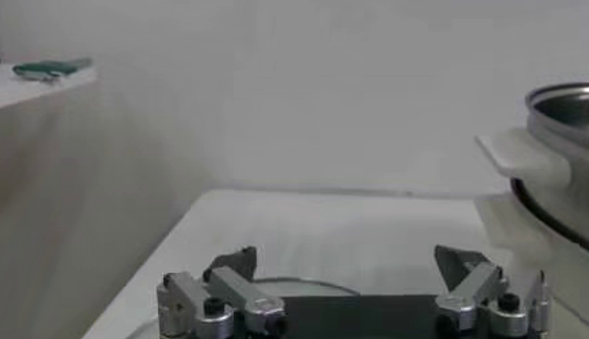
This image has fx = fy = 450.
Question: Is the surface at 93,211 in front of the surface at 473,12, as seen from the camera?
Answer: no

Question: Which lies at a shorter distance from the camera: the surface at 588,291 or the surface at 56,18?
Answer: the surface at 588,291

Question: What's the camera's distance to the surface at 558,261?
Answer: about 29.6 cm

